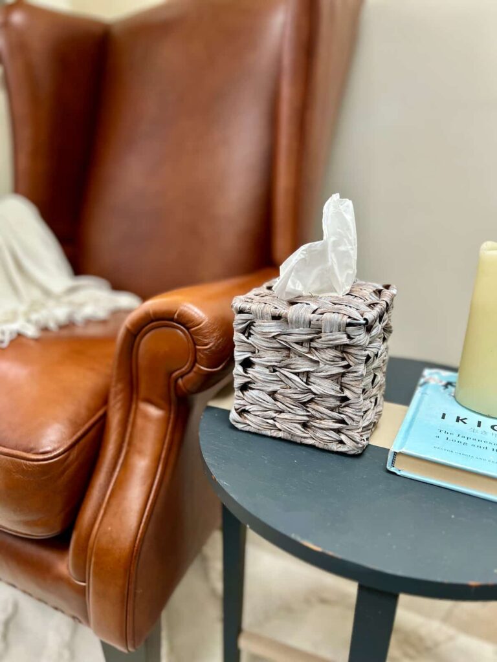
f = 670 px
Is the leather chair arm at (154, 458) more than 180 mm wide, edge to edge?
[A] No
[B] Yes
[A] No

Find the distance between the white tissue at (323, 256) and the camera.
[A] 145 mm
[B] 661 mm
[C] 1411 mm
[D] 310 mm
[B] 661 mm

